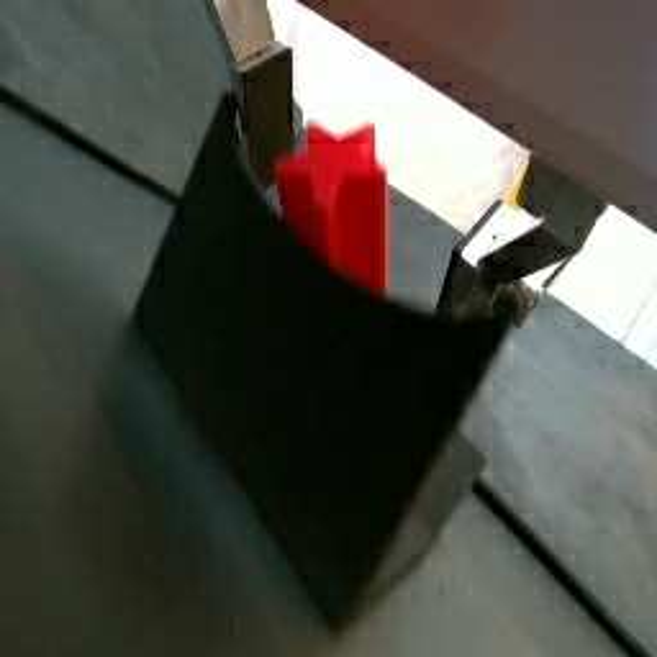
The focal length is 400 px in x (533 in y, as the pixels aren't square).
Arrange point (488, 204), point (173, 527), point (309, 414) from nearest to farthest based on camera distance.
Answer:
point (173, 527), point (309, 414), point (488, 204)

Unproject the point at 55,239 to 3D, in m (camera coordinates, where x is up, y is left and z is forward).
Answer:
(0.029, 0.111, 0.167)

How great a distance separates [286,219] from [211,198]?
3.4cm

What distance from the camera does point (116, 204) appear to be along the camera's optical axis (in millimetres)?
267

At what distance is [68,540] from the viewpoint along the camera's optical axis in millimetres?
74

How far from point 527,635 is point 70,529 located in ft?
0.580

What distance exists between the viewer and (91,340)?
0.421 feet

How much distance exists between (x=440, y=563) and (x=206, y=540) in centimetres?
11.1

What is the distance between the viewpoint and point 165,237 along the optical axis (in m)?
0.155

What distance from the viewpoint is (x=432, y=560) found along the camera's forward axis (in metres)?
0.164

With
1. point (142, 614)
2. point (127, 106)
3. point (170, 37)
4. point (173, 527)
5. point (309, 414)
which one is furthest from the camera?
point (170, 37)

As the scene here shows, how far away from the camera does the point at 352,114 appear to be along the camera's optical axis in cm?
64.7

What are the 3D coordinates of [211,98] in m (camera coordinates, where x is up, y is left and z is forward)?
(0.191, 0.119, 0.437)

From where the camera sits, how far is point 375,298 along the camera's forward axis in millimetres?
108

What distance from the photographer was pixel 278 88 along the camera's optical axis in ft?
0.470

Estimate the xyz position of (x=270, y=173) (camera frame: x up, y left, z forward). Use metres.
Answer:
(0.045, 0.019, 0.153)

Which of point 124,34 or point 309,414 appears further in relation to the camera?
point 124,34

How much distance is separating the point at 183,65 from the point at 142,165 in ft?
0.355

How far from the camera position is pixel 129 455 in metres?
0.101

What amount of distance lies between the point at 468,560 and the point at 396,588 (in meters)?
0.076

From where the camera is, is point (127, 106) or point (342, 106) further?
point (342, 106)

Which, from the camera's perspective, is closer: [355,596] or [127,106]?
[355,596]
